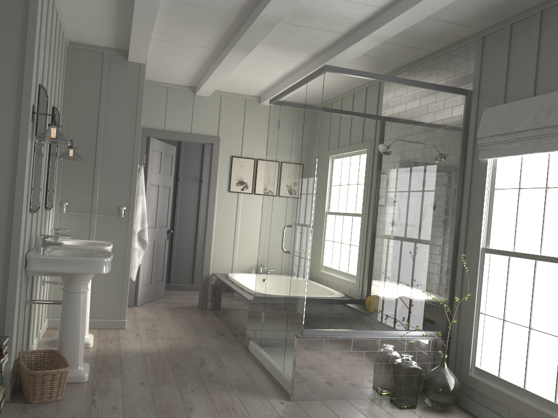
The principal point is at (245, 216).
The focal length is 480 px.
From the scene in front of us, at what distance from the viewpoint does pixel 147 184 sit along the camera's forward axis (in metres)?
5.96

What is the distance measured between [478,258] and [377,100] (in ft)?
4.40

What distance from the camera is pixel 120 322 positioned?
4856 millimetres

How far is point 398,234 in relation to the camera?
357cm

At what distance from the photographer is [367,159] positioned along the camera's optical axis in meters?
3.48

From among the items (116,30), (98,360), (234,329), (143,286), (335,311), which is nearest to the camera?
(335,311)

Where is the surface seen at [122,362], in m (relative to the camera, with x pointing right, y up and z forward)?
(-0.98, -1.17, 3.86)

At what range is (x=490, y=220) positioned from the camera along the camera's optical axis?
3.43m

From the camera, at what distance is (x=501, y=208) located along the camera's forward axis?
335 cm

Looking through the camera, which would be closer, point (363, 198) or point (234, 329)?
point (363, 198)

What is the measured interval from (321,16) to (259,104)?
2.70 m

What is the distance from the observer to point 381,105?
11.5 feet

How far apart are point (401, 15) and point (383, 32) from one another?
1.07ft

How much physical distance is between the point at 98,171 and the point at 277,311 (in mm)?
2251

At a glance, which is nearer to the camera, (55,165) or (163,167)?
(55,165)

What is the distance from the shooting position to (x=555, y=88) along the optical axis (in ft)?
9.69

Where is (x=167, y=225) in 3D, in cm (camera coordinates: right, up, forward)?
(-108, -13, 664)

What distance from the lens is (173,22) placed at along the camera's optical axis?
3917 mm

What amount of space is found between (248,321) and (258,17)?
2.65 m

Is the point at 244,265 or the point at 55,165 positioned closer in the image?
the point at 55,165

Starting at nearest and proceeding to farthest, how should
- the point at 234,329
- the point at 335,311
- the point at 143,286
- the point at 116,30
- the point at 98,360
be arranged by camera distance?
1. the point at 335,311
2. the point at 98,360
3. the point at 116,30
4. the point at 234,329
5. the point at 143,286

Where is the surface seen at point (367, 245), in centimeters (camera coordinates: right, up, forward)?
(89, -21, 350)

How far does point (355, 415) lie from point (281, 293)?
1.06 metres
